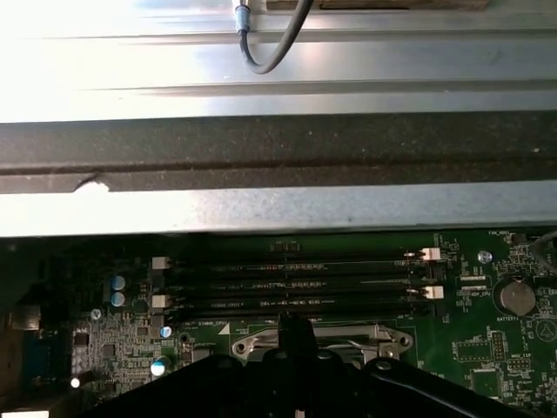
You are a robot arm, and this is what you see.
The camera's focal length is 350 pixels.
the case wall located at column 278, row 148 depth value: 2 in
pixel column 412, row 67 camera depth: 10 in
camera range to pixel column 421, row 88: 10 in
pixel column 103, row 32 z-depth: 10 in
distance from camera to pixel column 447, row 280: 8 in
distance pixel column 103, row 32 to the case wall located at column 278, row 148: 10 in
pixel column 514, row 20 range from camera: 10 in
